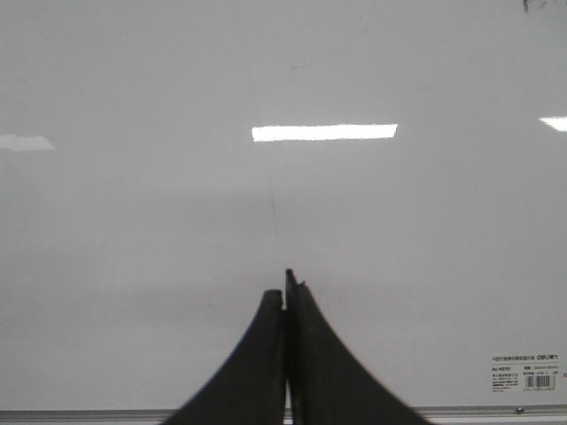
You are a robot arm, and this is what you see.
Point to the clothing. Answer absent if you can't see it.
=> absent
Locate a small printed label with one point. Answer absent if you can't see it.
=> x=524, y=371
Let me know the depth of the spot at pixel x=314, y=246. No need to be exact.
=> 32 cm
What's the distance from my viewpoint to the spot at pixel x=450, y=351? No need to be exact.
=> 32 cm
